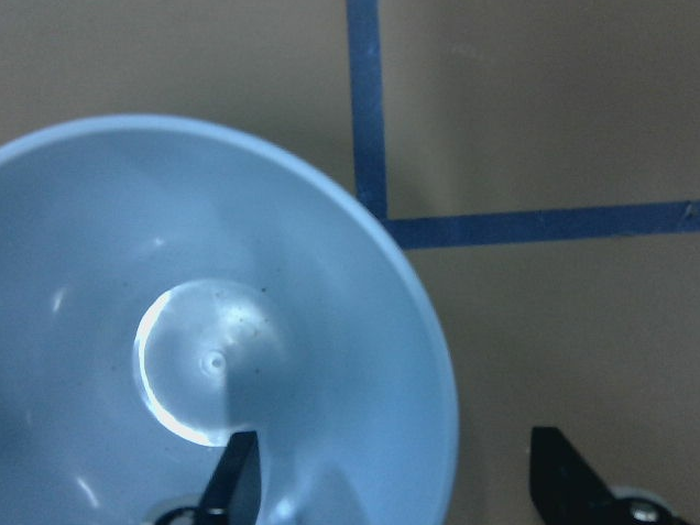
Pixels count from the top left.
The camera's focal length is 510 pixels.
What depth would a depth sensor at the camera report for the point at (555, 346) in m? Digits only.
0.17
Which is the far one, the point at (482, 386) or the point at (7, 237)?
point at (482, 386)
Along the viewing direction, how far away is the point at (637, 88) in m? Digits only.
0.17
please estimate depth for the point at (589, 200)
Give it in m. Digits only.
0.17
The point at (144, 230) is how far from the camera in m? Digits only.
0.15
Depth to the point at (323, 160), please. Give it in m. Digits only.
0.17
